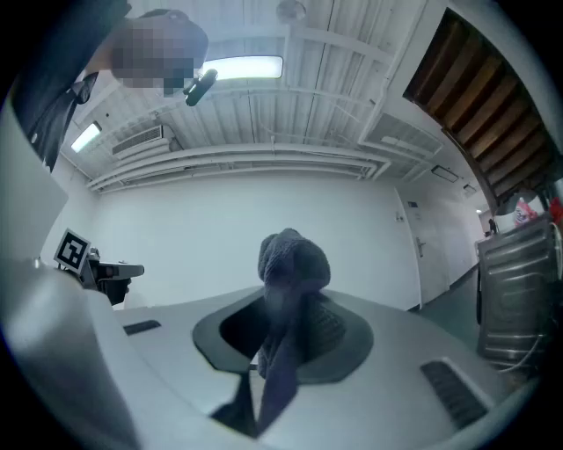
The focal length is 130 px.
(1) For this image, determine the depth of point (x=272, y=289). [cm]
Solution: 8.7
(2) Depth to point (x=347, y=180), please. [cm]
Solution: 193.3
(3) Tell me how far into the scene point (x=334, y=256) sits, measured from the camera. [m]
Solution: 1.500
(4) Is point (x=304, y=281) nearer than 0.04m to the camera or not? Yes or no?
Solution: no
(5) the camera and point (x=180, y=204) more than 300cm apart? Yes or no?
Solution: no
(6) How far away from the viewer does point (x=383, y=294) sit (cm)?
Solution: 134.0
